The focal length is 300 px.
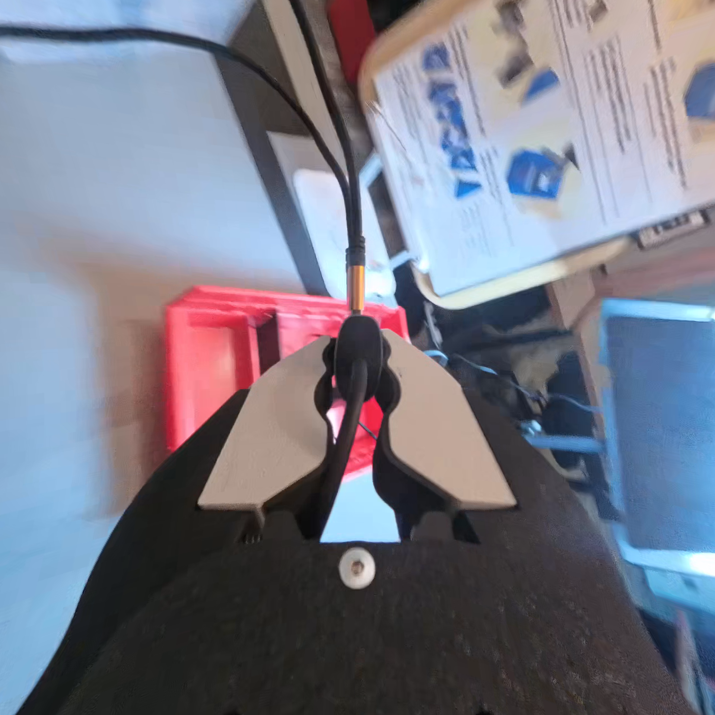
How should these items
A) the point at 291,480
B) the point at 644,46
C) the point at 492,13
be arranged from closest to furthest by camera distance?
the point at 291,480 < the point at 644,46 < the point at 492,13

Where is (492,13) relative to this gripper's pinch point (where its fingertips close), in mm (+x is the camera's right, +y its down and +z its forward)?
(143, -355, 172)

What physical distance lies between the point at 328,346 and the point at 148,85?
0.466 meters

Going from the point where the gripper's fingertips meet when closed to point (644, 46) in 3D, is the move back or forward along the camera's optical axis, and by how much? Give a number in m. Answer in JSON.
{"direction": "forward", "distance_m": 0.138}

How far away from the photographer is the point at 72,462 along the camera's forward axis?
0.896ft

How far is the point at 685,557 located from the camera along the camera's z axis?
197 mm

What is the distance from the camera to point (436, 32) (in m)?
0.338

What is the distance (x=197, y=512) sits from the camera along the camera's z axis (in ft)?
0.201

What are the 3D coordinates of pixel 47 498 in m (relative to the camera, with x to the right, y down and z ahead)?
(-0.268, 0.122, 0.260)

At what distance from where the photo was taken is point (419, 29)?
13.56 inches

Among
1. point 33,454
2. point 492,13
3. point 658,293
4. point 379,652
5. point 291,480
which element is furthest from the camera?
point 658,293

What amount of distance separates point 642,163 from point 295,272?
0.415m

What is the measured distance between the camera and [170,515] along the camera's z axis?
0.199 ft

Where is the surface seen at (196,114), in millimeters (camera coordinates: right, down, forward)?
(-211, -317, 391)

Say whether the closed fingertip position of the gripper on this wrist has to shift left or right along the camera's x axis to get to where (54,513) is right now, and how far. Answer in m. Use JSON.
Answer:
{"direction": "left", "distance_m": 0.263}

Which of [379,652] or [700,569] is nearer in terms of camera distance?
[379,652]

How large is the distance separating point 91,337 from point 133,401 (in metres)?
0.072

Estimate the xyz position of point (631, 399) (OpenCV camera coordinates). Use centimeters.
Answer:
(20.9, 3.2, 22.9)

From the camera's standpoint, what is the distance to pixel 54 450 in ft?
0.874

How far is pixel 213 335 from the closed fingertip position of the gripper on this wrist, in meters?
0.282

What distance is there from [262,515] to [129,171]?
43.2 cm

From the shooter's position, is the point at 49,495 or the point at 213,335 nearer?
the point at 49,495

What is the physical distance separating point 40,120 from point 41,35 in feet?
0.238

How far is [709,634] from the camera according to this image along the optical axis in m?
2.210

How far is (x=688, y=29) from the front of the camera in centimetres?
27.1

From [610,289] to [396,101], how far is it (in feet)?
7.422

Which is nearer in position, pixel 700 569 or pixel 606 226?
pixel 700 569
